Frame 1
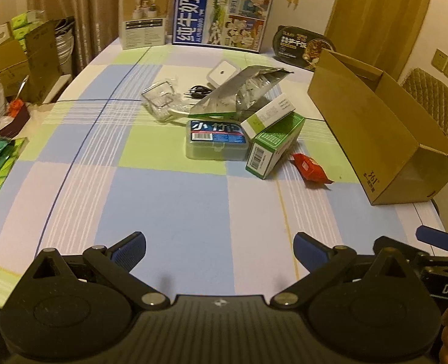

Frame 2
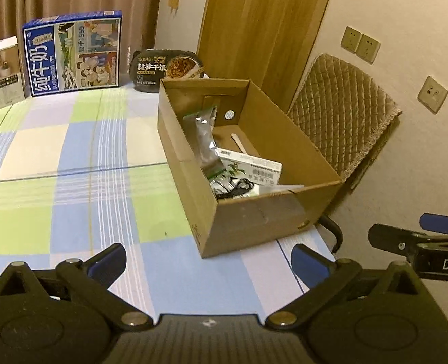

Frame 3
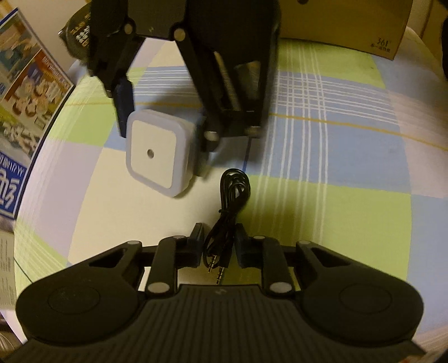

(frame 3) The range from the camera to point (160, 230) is 17cm.
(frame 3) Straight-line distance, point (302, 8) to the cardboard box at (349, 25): 7cm.
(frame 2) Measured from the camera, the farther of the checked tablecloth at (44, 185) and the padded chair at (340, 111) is the padded chair.
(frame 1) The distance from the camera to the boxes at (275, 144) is 26cm.
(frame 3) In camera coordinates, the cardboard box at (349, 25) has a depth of 19cm.
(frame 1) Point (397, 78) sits 77cm from the camera.
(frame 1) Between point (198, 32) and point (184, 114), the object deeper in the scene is point (198, 32).
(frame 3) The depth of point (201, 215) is 17cm.
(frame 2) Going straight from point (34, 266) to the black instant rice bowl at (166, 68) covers 58cm.
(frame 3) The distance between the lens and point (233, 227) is 14cm.
